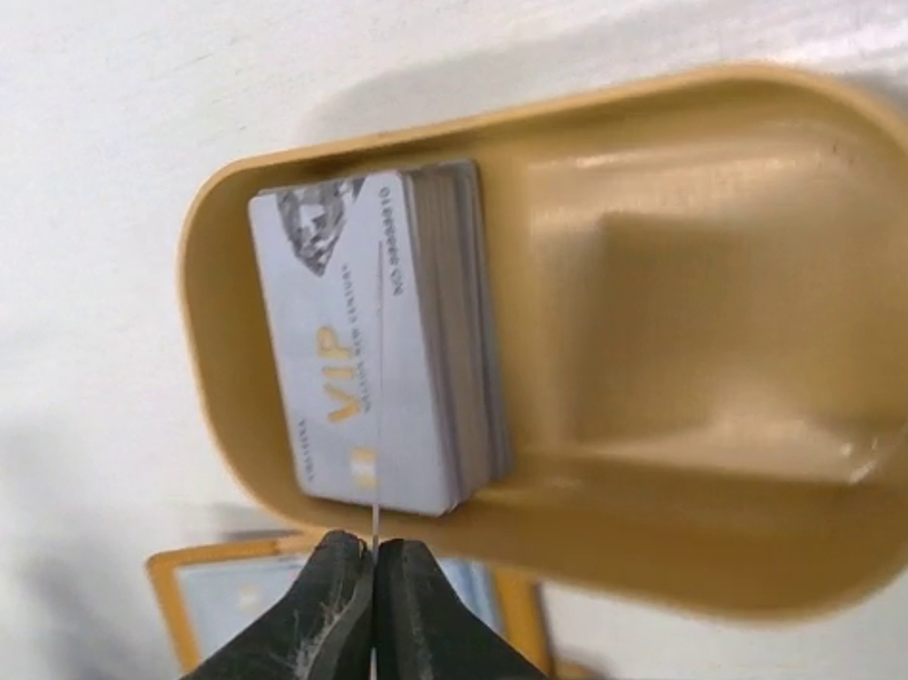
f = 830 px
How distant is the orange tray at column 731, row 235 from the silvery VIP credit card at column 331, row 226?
9.3 centimetres.
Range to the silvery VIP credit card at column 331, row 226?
20.5 centimetres.
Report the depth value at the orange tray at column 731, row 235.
17.8 centimetres.
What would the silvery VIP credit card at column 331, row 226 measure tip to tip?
8.4 centimetres.
